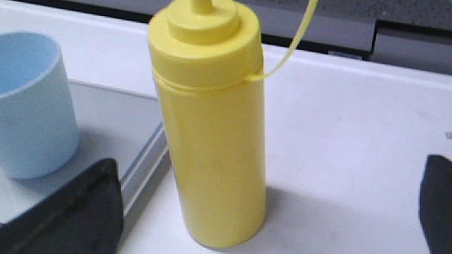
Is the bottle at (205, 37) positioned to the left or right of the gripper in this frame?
left
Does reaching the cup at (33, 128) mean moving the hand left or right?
left
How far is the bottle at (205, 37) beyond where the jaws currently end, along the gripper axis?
111 millimetres
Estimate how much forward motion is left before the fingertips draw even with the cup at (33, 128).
155 millimetres
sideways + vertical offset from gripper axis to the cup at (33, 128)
157 millimetres left, then 65 millimetres down
